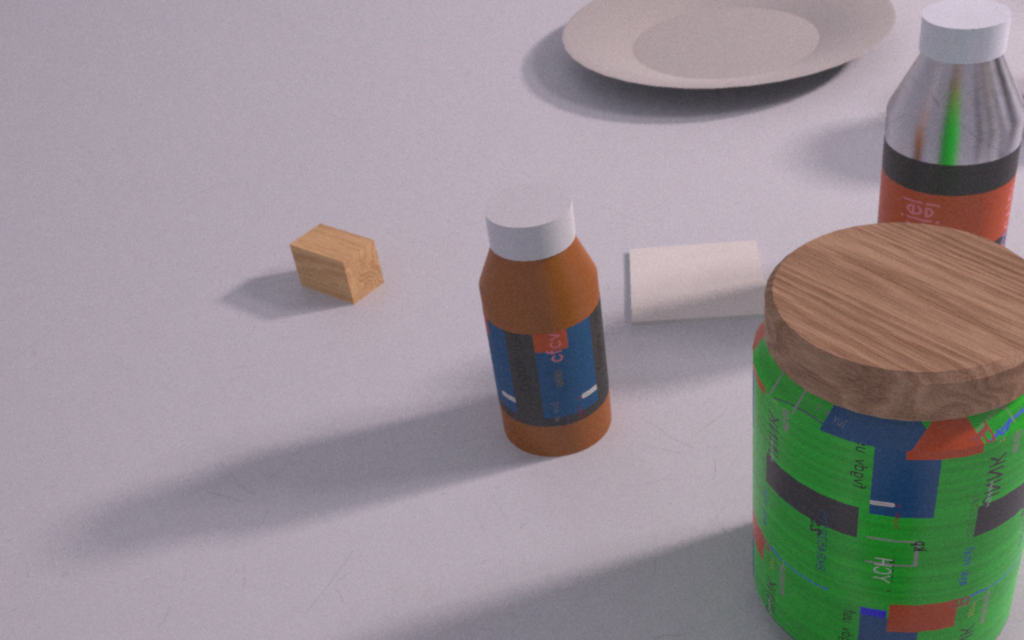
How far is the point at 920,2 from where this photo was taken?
27.98 inches

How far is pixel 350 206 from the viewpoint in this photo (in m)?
0.583

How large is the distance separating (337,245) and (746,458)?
0.721ft

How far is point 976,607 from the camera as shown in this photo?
0.289 meters

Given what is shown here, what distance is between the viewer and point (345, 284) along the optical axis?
0.499 metres

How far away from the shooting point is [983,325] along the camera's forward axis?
25.6 centimetres

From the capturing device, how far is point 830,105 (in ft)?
1.991

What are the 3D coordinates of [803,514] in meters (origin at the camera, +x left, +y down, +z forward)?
(-0.077, 0.052, 0.284)

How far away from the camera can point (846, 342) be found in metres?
0.258

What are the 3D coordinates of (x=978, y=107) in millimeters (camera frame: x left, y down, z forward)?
(-168, -77, 387)

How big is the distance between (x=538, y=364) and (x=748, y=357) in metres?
0.104

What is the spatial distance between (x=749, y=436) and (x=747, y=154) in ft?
0.729

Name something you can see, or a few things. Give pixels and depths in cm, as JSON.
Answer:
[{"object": "jar", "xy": [890, 436], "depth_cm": 25.5}, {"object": "bottle", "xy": [544, 323], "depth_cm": 36.6}]

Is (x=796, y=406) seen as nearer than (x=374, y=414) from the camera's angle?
Yes

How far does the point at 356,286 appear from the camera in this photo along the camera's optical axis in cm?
50.1

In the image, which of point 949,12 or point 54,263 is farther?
point 54,263

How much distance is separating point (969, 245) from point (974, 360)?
0.163 ft

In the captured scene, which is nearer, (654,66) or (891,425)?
(891,425)
